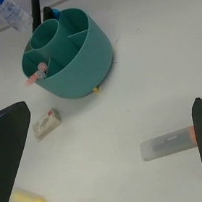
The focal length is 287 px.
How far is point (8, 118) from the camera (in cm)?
12.3
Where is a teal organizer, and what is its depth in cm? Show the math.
Pixel: (79, 72)
Edge pixels: (39, 85), (98, 26)
Span in pixels = √((98 − 39)² + (85 − 26)²) = 83 px
Real span ≈ 13.4 cm
Depth = focal length × real span ÷ span in pixels = 287 × 13.4 ÷ 83 = 46.3 cm
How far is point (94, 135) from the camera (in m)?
0.463
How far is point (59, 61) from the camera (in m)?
0.478
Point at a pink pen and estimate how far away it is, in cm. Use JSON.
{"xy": [37, 74], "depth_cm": 44.5}
